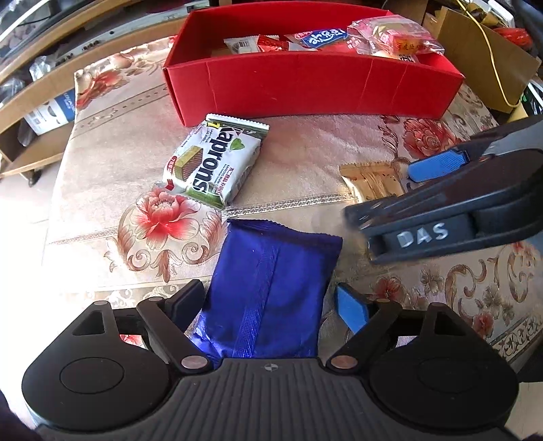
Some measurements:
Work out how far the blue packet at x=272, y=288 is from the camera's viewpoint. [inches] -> Somewhere near 5.6 inches.
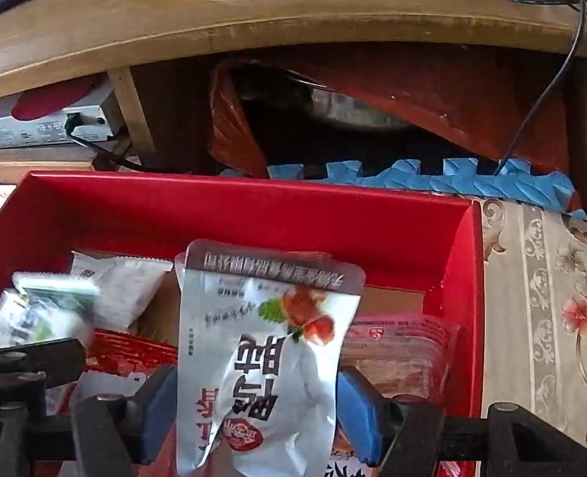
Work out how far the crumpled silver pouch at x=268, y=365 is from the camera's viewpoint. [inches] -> Somewhere near 5.5 inches.
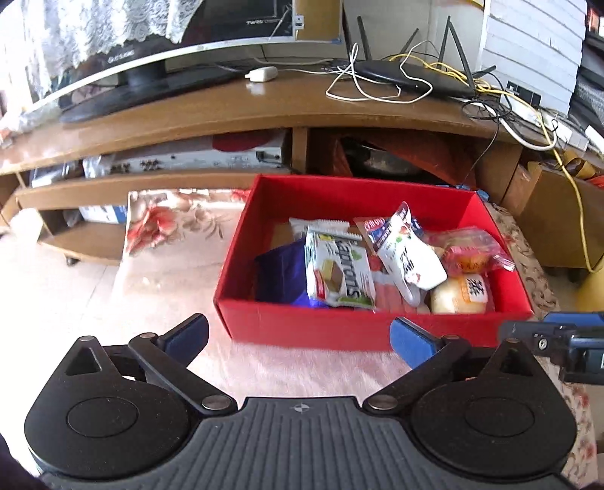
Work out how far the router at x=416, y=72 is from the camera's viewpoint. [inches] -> Somewhere near 16.7 inches.
